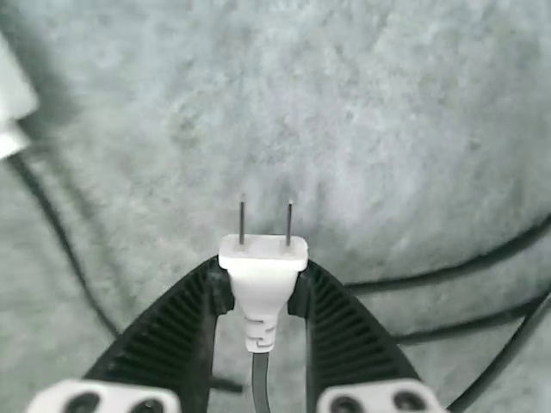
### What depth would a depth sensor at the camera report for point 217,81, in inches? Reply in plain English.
From the lens, point 217,81 is about 4.5 inches away.

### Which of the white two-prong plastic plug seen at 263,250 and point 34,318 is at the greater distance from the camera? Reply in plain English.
Between point 34,318 and the white two-prong plastic plug seen at 263,250, the one that lies farther from the camera is point 34,318.

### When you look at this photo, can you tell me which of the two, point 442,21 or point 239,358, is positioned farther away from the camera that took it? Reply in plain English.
In this photo, of point 442,21 and point 239,358, the more distant one is point 239,358.

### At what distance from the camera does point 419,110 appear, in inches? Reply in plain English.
Looking through the camera, point 419,110 is about 4.9 inches away.

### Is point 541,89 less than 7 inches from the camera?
Yes

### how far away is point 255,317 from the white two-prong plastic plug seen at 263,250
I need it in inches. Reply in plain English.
The real-world distance between the white two-prong plastic plug seen at 263,250 and point 255,317 is approximately 0.9 inches.

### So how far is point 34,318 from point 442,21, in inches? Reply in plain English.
The direct distance between point 34,318 and point 442,21 works out to 6.7 inches.

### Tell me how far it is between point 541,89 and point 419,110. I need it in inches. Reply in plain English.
The estimated distance from point 419,110 to point 541,89 is 1.6 inches.

